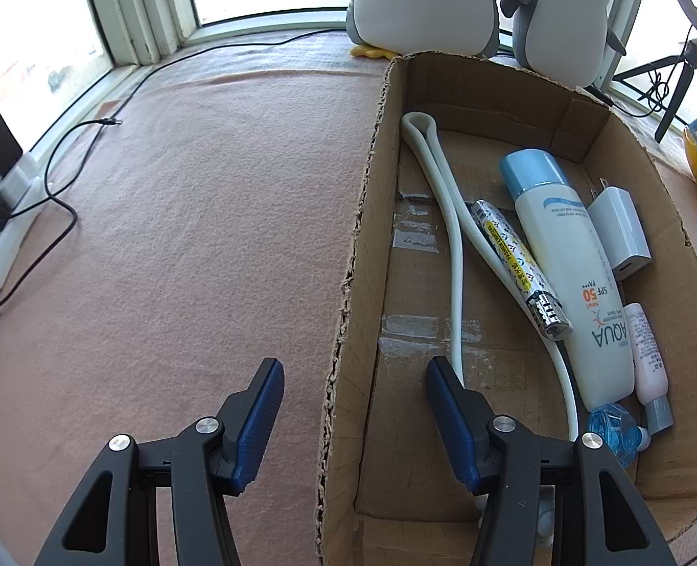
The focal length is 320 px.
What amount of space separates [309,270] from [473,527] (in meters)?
0.142

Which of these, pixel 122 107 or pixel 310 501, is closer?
pixel 310 501

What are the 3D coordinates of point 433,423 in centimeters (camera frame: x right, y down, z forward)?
(3.4, 5.7, 11.6)

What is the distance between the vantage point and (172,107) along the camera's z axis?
255 mm

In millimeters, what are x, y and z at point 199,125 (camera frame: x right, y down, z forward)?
(-130, -137, 228)

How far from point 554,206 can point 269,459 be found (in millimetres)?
179

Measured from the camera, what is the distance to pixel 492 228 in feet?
0.458

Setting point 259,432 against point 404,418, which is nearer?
point 259,432

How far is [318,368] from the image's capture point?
134 mm

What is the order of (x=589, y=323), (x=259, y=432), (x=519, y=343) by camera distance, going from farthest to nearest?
(x=519, y=343)
(x=589, y=323)
(x=259, y=432)

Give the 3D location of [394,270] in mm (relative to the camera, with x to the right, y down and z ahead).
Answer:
(22, -6, 152)

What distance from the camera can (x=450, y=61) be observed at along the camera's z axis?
161 mm

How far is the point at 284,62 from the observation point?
290mm

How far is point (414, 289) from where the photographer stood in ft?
0.481

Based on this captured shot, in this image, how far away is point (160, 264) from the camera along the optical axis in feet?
0.532

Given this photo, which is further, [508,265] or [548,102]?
[548,102]

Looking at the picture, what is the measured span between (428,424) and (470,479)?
0.054m

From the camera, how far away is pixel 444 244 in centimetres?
15.8

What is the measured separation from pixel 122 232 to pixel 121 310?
0.205ft

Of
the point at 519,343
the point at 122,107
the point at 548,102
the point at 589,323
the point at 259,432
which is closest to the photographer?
the point at 259,432

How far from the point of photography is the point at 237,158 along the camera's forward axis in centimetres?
20.2

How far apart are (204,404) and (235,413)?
5.7cm

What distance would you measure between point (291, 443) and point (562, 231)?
6.22 inches
